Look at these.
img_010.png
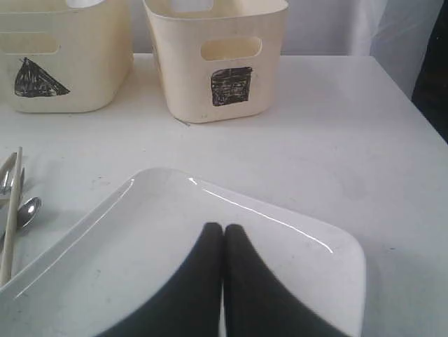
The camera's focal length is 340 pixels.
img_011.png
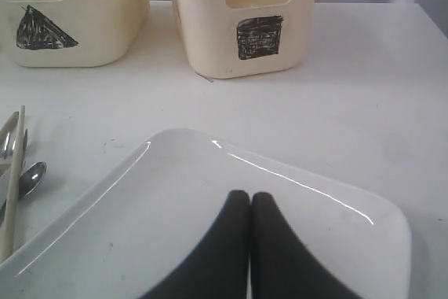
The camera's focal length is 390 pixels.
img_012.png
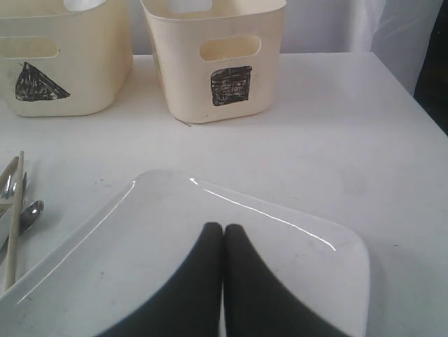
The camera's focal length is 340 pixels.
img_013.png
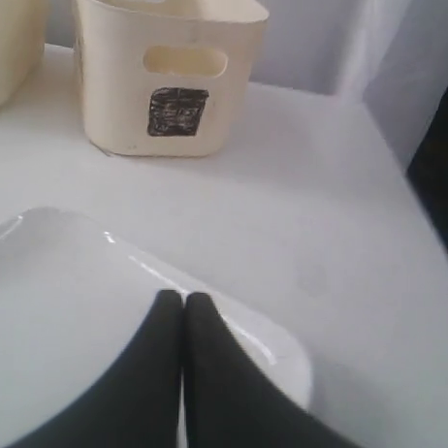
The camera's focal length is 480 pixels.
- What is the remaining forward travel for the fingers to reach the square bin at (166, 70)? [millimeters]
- 398 mm
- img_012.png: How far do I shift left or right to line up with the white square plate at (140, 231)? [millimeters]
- 82 mm to the left
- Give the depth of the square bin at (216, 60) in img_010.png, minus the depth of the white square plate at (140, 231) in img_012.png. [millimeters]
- 93 mm
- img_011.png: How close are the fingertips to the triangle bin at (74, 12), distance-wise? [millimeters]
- 434 mm
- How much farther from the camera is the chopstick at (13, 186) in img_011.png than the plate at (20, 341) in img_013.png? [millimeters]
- 47 mm
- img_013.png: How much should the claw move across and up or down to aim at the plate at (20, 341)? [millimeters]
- 103 mm to the left and 120 mm down
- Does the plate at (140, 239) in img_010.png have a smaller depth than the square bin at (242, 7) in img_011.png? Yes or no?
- yes
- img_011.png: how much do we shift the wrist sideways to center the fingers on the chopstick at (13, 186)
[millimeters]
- 212 mm to the left
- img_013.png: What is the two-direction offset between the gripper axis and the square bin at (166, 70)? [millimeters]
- 14 mm to the left and 24 mm up
